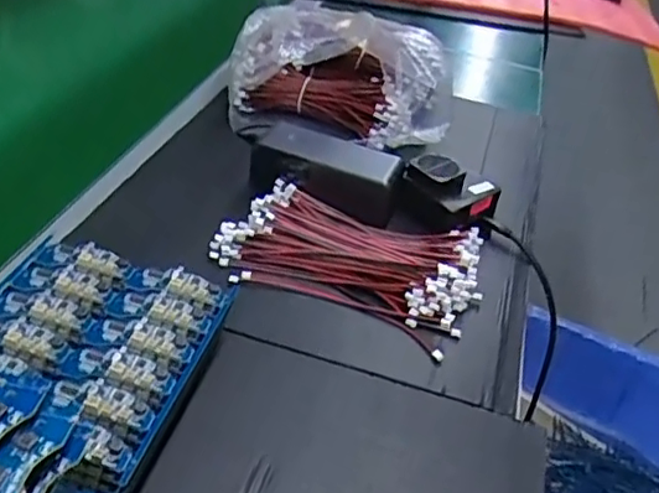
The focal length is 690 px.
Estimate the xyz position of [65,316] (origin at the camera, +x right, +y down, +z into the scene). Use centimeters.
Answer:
(-16.1, 4.3, 42.1)

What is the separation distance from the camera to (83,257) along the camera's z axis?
0.46 metres

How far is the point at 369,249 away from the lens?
0.56 meters

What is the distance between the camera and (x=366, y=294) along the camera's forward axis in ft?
1.75

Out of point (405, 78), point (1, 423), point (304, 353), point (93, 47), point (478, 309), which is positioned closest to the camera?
point (1, 423)

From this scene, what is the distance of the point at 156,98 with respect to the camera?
57.55 inches

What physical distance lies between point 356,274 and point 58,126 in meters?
1.08

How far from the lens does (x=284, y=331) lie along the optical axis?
1.622 ft

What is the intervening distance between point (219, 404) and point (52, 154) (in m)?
1.16

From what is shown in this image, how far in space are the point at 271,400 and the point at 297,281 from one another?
0.12 meters

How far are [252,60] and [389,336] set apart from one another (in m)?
0.37

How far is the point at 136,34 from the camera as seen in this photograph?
138.8 centimetres

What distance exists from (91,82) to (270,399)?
3.659 feet

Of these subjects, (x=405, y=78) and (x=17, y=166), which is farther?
(x=17, y=166)

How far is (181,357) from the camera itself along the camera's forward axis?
41.0cm

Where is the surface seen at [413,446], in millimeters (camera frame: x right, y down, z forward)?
(54, 129, 444)

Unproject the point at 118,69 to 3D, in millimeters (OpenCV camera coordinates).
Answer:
(-421, -352, 1378)

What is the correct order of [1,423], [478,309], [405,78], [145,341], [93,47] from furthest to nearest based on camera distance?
1. [93,47]
2. [405,78]
3. [478,309]
4. [145,341]
5. [1,423]

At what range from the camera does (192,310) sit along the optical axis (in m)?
0.44

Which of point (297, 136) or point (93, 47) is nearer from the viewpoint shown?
point (297, 136)

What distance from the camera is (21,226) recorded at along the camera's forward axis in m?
1.50

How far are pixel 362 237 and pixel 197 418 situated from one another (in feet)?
0.67

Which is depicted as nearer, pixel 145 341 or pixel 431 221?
pixel 145 341
